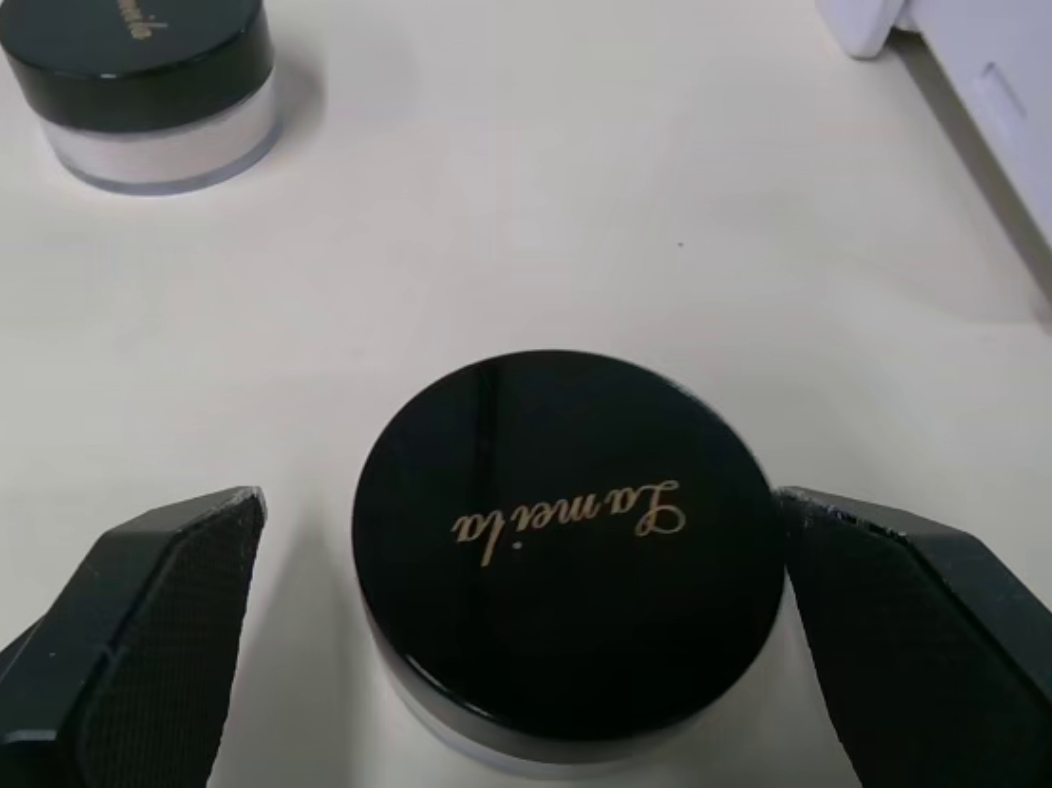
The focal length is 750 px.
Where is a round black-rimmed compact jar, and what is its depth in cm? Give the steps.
Location: (570, 540)
Opposite edges: (367, 606), (774, 504)
Size in the image = sqrt((774 - 367)^2 + (606 - 504)^2) = 420 px
Actual size: about 5.0 cm
Distance = focal length * actual size / size in the image = 750 * 5.0 / 420 = 8.9 cm
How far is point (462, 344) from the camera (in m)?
0.14
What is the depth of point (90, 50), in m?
0.14
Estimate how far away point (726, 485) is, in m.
0.09
